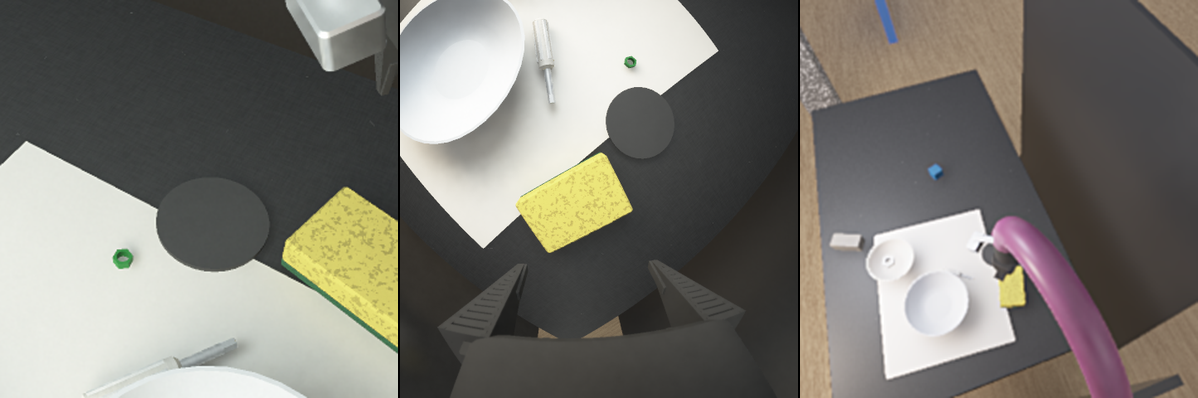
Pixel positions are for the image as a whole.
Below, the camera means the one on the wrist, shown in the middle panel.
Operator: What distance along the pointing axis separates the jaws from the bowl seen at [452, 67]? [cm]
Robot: 14 cm along the approach axis.
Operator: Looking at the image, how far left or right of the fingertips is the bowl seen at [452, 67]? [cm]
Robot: 16 cm left to line up with the bowl seen at [452, 67].
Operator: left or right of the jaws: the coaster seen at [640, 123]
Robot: Right, I think.
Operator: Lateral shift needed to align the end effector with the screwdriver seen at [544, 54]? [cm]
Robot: Roughly 4 cm left for the screwdriver seen at [544, 54].
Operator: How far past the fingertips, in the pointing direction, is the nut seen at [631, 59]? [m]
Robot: 0.14 m along the approach axis.
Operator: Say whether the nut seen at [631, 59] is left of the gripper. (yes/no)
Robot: No.
